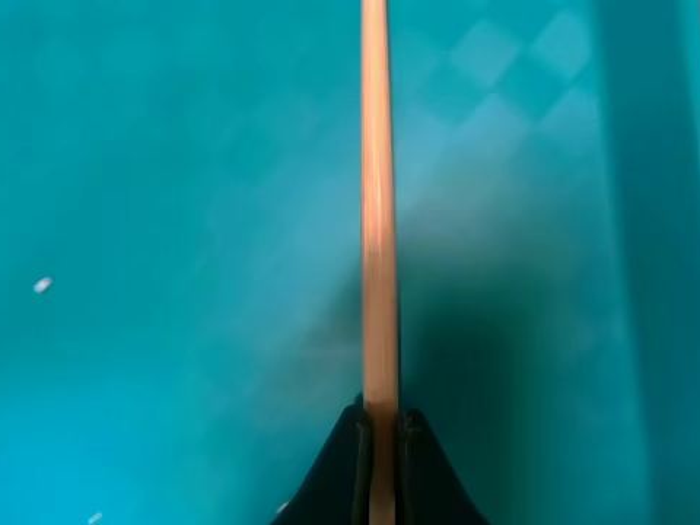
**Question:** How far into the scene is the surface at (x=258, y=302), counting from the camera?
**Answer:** It's about 10.5 cm away.

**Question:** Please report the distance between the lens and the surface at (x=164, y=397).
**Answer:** About 10.7 cm.

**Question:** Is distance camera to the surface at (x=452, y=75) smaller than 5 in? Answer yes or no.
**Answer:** Yes.

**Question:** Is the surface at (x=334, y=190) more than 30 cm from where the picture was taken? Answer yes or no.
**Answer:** No.

